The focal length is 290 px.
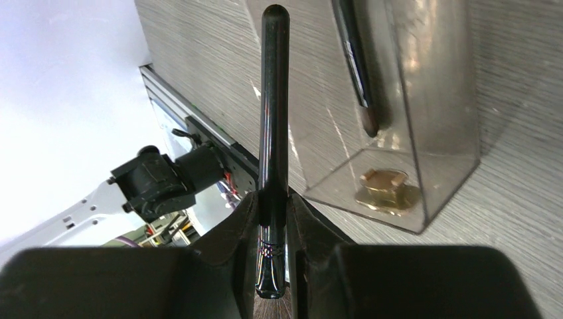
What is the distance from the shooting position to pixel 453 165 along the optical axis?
16.2cm

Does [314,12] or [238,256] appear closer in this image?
[238,256]

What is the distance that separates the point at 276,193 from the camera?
13.1 centimetres

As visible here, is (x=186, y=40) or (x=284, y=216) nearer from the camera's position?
(x=284, y=216)

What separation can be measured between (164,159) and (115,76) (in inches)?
11.54

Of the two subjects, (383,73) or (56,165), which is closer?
(383,73)

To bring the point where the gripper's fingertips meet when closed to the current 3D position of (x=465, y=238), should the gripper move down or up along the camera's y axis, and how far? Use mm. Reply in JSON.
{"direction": "down", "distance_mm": 31}

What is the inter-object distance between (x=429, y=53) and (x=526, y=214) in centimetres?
9.9

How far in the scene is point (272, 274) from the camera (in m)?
0.13

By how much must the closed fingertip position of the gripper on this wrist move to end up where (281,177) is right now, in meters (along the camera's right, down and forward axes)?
(0.004, -0.011, -0.018)

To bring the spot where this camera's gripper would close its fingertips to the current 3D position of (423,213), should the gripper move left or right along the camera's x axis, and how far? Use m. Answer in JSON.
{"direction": "right", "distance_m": 0.068}

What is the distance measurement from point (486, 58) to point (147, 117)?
675 millimetres

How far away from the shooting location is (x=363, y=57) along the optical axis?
173mm

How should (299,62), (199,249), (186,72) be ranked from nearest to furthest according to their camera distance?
(199,249)
(299,62)
(186,72)

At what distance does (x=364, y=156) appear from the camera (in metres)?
0.22

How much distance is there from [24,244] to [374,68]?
1.339 feet

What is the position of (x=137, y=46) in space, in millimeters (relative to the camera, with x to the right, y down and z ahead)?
(-286, -238, 581)

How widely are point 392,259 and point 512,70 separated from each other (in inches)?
5.58

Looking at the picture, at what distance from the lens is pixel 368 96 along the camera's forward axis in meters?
0.18

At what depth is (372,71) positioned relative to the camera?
0.598 ft

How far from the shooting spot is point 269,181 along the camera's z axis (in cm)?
13.1

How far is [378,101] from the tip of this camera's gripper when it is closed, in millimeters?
99

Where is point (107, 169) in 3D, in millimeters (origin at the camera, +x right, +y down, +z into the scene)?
(-399, 16, 666)

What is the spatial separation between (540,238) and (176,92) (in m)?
0.51

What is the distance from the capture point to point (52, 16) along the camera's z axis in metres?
0.47

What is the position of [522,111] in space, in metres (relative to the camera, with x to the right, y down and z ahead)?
(0.113, -0.024, 0.131)

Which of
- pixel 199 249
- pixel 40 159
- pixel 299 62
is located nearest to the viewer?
pixel 199 249
